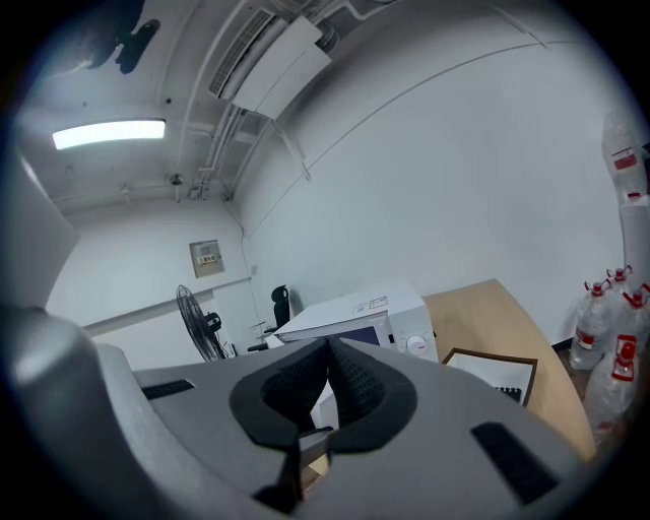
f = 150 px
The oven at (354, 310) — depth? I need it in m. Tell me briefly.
Its depth is about 0.42 m.
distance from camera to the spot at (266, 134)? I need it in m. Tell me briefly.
Around 1.73 m.
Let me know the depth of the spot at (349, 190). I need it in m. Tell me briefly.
Roughly 1.24 m.
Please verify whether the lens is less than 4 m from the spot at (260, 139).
Yes
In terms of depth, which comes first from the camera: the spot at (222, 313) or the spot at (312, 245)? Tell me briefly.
It looks like the spot at (312, 245) is nearer.
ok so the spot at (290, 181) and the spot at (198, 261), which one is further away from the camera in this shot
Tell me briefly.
The more distant is the spot at (198, 261).
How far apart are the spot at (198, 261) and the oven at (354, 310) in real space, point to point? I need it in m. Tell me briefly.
Roughly 2.78 m.
